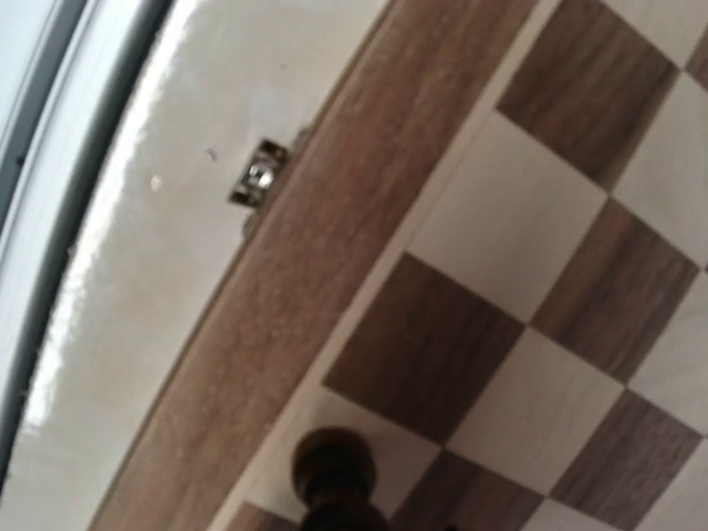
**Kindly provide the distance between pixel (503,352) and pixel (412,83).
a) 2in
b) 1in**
a

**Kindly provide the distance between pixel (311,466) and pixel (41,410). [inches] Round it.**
3in

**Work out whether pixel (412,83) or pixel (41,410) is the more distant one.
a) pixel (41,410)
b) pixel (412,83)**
a

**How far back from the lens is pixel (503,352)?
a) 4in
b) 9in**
a

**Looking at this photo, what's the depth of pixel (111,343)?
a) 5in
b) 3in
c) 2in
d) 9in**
a

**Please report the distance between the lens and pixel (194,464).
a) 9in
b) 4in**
b

